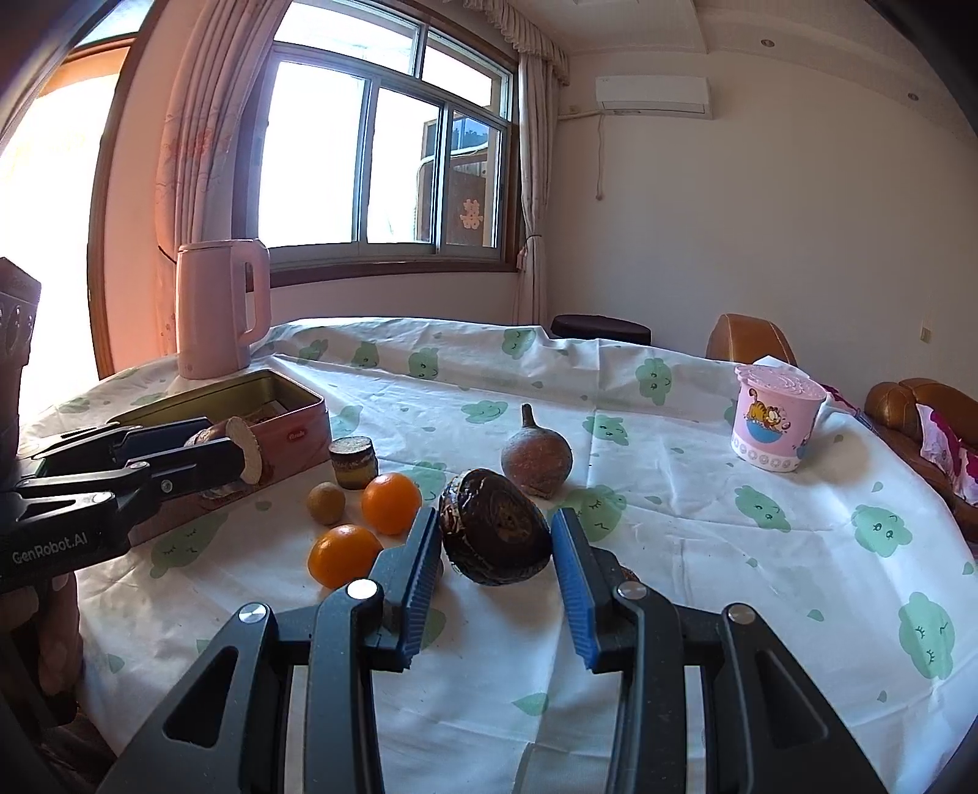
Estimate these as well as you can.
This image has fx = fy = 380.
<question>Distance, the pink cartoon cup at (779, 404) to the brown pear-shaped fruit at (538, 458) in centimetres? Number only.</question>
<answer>23.6</answer>
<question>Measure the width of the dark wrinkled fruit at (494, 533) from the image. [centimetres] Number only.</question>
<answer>3.9</answer>
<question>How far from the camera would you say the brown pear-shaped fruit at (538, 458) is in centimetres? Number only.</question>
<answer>24.1</answer>
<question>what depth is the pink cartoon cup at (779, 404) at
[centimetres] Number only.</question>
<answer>26.8</answer>
